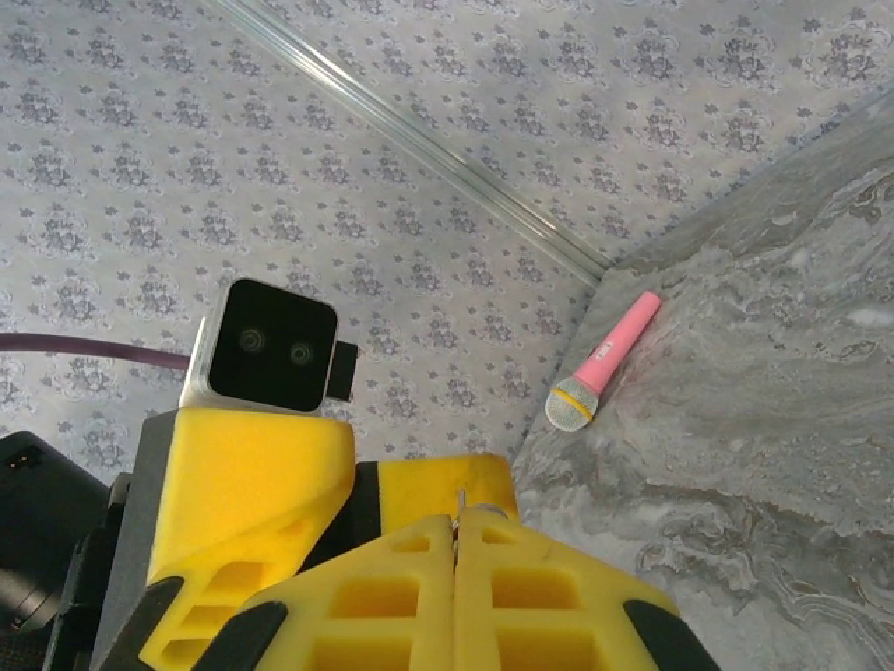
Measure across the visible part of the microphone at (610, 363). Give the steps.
Real size ≈ 15.0 cm
Edges: (552, 424), (647, 325)
Size in the image = √((647 − 552)² + (424 − 325)²) = 137 px
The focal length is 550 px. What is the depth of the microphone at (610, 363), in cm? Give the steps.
Depth = focal length × real size / size in the image = 550 × 15.0 / 137 = 60.2 cm
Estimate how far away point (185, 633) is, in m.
0.103
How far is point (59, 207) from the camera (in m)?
0.654
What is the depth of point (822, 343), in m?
0.361
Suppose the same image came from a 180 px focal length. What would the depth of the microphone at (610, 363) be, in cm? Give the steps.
Depth = focal length × real size / size in the image = 180 × 15.0 / 137 = 19.7 cm
